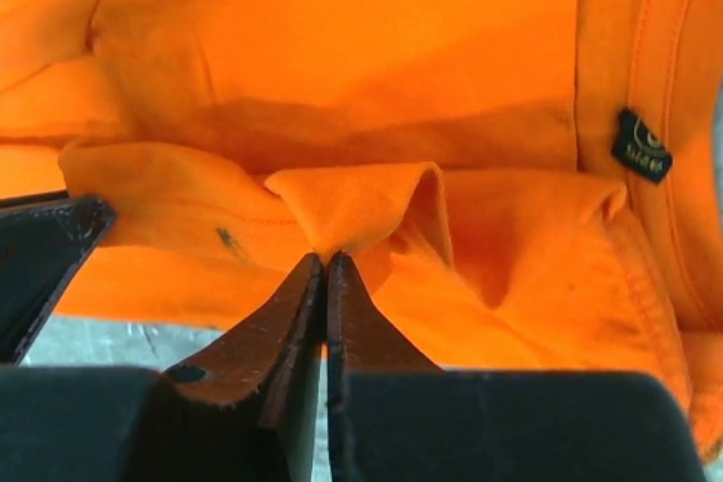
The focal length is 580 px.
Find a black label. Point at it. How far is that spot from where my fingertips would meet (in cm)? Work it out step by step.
Where the fingertips would meet: at (327, 268), depth ≈ 14.9 cm
Black label: at (640, 144), depth ≈ 15.9 cm
Ahead = object depth − fingertip depth = 15.9 − 14.9 = 1.0 cm
Right of the fingertips ≈ 8.6 cm
Down from the fingertips ≈ -3.2 cm
Straight-line distance = √(ahead² + right² + down²) = √(1.0² + 8.6² + (-3.2)²) = 9.2 cm
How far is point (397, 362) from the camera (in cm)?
8.0
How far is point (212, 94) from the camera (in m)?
0.215
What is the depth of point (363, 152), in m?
0.203
